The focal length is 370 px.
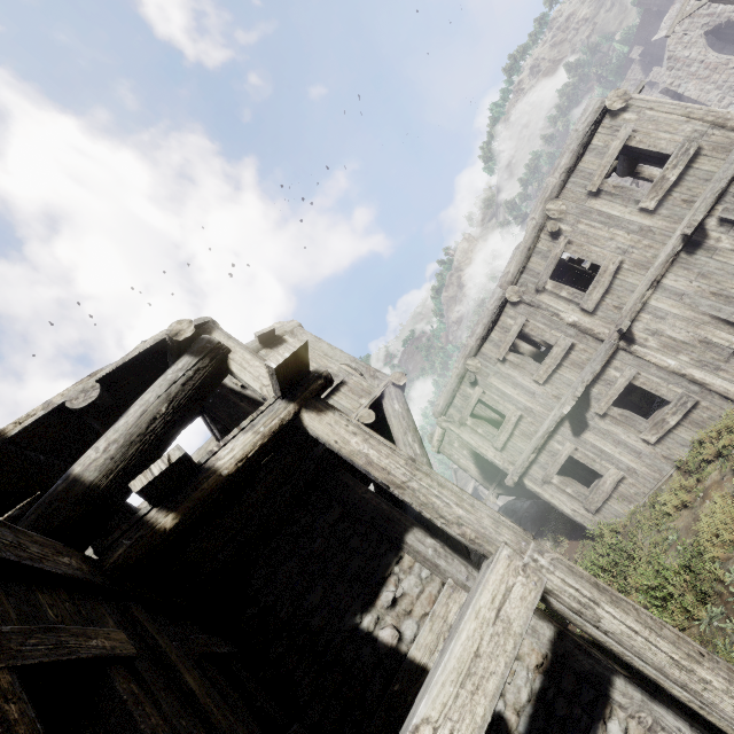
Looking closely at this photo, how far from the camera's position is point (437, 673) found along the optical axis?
264 cm

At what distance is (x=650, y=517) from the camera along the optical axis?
8.03 metres

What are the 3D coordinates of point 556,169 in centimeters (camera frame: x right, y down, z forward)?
(445, -464, 860)

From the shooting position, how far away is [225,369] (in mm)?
4527

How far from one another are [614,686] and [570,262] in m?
15.6

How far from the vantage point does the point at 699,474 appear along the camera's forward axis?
7.56 m

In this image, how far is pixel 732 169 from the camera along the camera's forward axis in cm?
702

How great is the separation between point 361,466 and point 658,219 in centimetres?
855

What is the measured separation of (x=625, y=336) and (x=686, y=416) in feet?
7.20

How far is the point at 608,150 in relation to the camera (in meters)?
7.97

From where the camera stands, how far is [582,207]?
8.51 m

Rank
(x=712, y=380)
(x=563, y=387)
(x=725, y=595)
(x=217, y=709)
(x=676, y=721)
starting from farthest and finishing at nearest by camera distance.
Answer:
(x=563, y=387), (x=712, y=380), (x=725, y=595), (x=676, y=721), (x=217, y=709)

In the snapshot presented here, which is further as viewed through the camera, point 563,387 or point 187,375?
point 563,387

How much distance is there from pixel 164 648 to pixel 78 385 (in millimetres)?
2588

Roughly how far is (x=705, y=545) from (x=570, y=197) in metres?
7.36

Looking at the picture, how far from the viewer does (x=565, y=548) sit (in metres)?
11.9

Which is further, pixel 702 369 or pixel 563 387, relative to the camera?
pixel 563 387

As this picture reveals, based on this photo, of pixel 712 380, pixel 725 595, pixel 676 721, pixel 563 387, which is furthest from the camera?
pixel 563 387

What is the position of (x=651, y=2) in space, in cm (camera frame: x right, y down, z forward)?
(3533, -4514, 4550)

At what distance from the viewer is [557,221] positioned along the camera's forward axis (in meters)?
8.84

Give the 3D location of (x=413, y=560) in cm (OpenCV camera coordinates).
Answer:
(66, 273, 518)

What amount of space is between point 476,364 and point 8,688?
34.1ft

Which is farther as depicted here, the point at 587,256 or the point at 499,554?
the point at 587,256
